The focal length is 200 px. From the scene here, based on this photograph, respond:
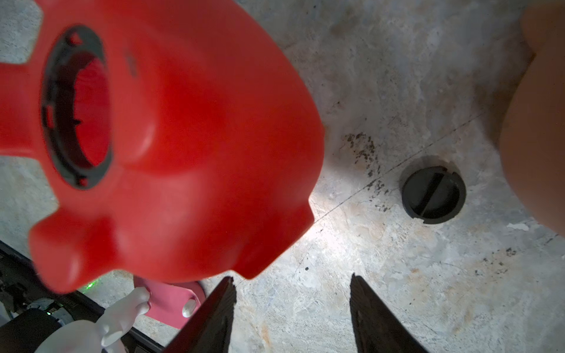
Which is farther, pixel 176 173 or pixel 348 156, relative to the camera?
pixel 348 156

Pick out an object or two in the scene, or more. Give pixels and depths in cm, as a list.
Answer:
- black round cap [434,193]: 12.7 cm

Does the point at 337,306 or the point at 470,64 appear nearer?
the point at 470,64

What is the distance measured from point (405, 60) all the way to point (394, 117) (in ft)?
0.100

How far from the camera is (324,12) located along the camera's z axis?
0.393 feet

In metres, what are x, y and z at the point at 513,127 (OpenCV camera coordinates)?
(0.103, -0.020, 0.091)

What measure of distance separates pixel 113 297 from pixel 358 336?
278 millimetres

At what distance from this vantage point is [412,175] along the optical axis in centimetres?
13.0

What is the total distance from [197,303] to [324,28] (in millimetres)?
230

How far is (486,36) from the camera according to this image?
4.24 inches

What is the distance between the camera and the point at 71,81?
6.3 centimetres

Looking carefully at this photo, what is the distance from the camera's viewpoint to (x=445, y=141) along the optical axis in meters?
0.123

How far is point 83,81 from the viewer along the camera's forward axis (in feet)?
0.211

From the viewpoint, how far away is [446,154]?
4.90 inches

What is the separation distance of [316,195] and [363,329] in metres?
0.084

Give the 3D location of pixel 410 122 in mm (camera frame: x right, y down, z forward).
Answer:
(77, -30, 124)

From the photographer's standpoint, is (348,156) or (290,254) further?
(290,254)

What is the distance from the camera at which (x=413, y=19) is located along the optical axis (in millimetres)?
112
